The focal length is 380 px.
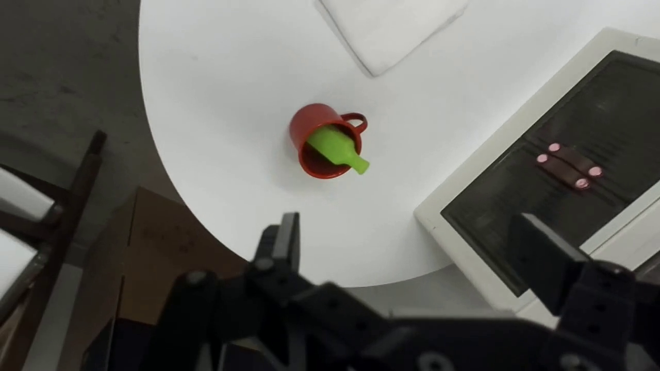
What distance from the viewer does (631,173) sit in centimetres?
52.5

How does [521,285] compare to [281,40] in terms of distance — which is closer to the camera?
[281,40]

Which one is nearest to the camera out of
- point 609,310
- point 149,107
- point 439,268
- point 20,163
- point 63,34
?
point 609,310

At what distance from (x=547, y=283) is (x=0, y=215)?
1012mm

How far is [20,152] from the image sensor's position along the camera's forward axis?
1195mm

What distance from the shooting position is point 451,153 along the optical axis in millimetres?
684

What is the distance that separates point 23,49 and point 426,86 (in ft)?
3.672

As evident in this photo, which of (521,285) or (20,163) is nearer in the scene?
(521,285)

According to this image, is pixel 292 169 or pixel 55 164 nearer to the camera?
pixel 292 169

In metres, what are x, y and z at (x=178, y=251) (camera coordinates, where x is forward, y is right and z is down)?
(1.277, -0.516, 0.218)

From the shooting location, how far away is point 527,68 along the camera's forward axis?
63.5 centimetres

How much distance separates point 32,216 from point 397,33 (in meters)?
0.851

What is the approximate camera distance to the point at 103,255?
125.8 centimetres

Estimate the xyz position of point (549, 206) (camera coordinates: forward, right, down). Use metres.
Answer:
(0.583, 0.335, 0.030)

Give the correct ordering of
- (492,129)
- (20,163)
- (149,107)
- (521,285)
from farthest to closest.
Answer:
(20,163) > (492,129) > (521,285) > (149,107)

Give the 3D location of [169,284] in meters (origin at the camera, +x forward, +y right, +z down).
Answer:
(1.147, -0.492, 0.295)

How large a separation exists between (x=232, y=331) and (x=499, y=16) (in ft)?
2.002

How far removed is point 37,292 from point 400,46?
830mm

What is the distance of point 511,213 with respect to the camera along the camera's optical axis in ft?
2.026

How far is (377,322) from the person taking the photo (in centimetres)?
8.6

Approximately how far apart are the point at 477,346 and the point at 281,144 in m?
0.503

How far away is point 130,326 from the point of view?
37.44 inches

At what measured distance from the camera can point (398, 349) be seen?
75 millimetres
